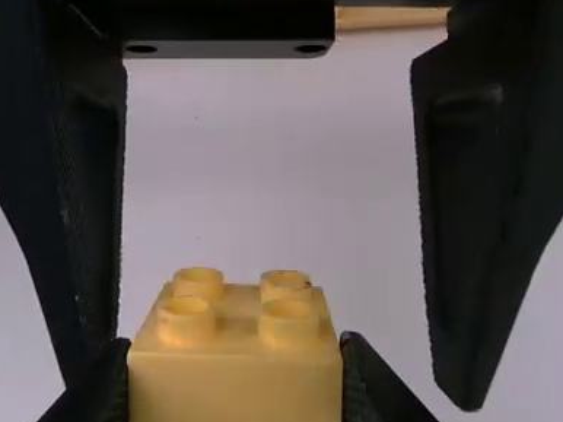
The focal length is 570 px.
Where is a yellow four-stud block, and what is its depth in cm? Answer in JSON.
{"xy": [237, 421], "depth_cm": 8.3}
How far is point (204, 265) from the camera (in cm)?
36.7
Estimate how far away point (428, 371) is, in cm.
31.3
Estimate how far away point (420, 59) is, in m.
0.13
